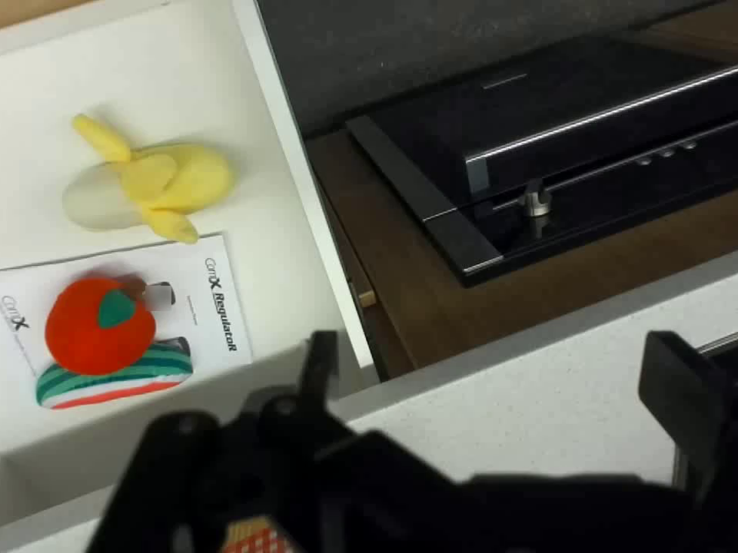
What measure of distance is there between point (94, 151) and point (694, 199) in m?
0.58

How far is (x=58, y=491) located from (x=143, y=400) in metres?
0.15

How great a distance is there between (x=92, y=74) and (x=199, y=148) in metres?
0.09

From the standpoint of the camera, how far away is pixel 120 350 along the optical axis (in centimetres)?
47.1

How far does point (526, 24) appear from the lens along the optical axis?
3.869ft

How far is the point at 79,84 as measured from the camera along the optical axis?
431 mm

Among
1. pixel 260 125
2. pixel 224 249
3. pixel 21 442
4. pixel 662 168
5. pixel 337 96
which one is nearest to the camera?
pixel 260 125

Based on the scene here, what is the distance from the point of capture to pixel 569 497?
0.301ft

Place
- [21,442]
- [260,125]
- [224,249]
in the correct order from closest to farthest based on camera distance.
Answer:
[260,125]
[224,249]
[21,442]

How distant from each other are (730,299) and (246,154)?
0.43 metres

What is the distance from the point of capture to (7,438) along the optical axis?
57.8 centimetres

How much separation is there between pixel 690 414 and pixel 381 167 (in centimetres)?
73.2

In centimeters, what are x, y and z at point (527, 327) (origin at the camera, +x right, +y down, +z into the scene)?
(14.2, 4.6, 50.1)

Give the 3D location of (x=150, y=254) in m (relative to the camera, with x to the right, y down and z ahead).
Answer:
(-0.197, -0.020, 0.512)

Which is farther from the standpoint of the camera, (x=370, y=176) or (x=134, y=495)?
(x=370, y=176)

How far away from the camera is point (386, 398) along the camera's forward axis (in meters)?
0.46

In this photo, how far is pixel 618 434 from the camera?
21.00 inches

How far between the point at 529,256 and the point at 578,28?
85.9 centimetres

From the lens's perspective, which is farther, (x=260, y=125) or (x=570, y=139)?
(x=570, y=139)

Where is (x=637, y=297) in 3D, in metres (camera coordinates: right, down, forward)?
(0.228, 0.018, 0.475)

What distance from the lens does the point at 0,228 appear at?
47.1cm

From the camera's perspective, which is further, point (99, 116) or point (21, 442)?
point (21, 442)

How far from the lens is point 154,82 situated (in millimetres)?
444
